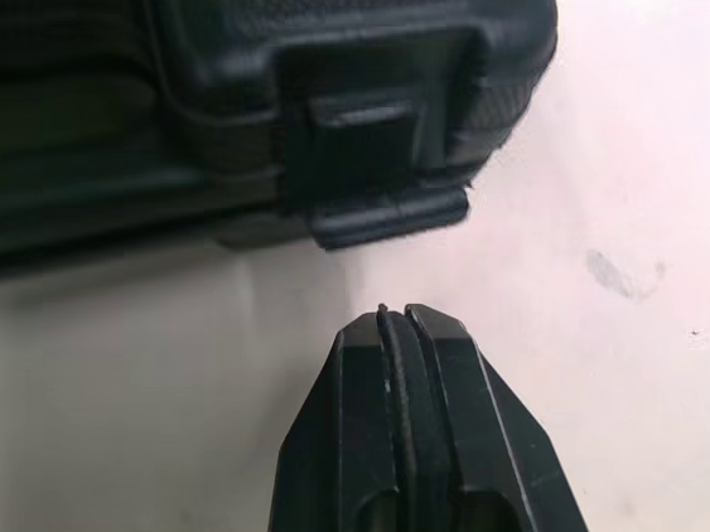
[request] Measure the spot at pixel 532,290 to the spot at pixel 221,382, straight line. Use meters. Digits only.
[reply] 0.083
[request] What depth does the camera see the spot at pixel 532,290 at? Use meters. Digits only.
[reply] 0.132
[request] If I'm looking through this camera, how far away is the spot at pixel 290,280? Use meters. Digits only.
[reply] 0.118
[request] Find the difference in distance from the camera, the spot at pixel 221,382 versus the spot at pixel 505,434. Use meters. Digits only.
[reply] 0.048
